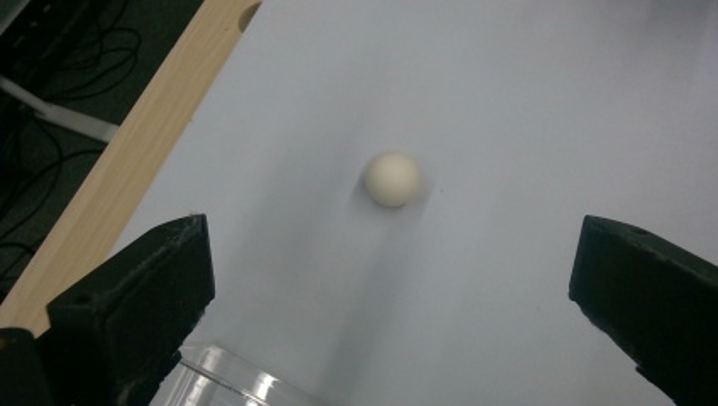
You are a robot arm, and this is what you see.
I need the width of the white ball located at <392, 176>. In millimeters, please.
40
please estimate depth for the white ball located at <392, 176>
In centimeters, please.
25.6
